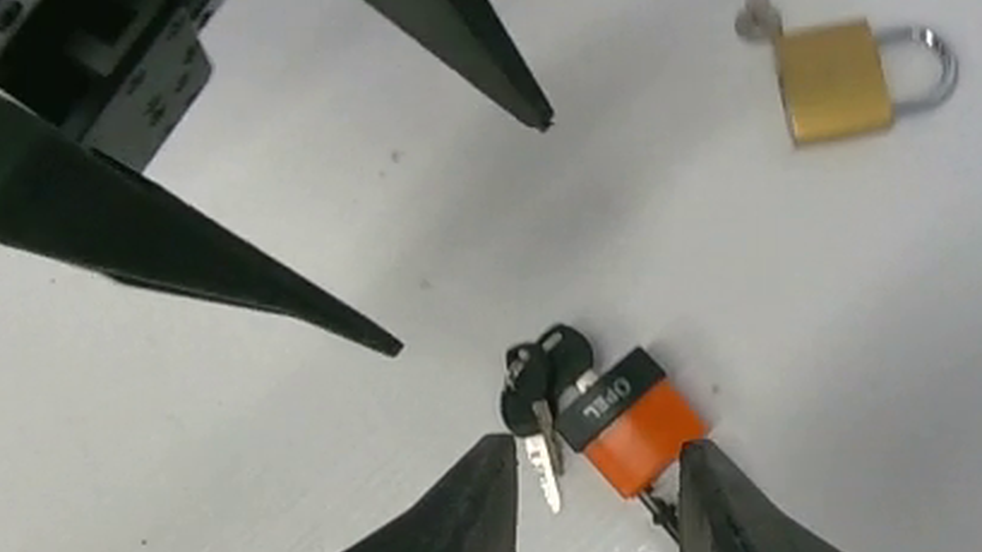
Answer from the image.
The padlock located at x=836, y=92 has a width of 4.6 centimetres.
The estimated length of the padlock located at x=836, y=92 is 7.6 centimetres.
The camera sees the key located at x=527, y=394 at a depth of 36.9 centimetres.
